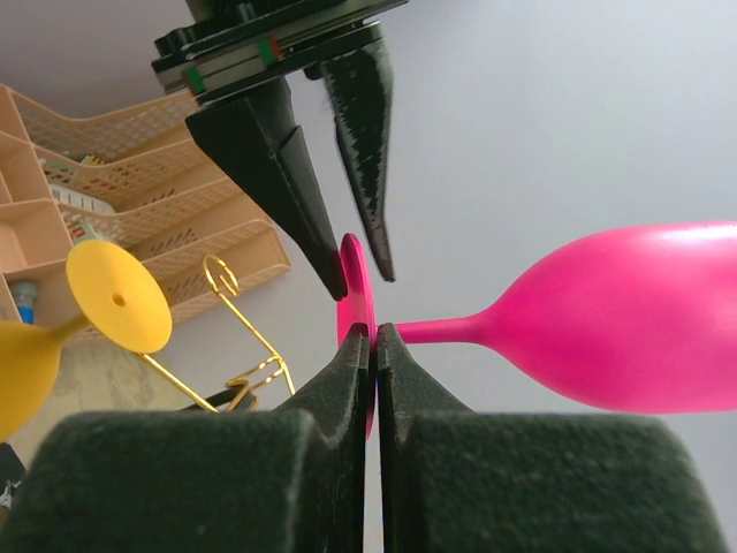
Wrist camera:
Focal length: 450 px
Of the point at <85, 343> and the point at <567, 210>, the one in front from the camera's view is the point at <85, 343>.
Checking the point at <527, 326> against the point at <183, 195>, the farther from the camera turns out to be the point at <183, 195>.
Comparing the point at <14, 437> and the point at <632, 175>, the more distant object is the point at <632, 175>.
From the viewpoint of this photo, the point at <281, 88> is 17.1 centimetres away.
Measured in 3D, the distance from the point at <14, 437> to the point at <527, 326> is 54.6 centimetres.
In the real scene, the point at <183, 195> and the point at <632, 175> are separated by 73.2 centimetres, point to point.
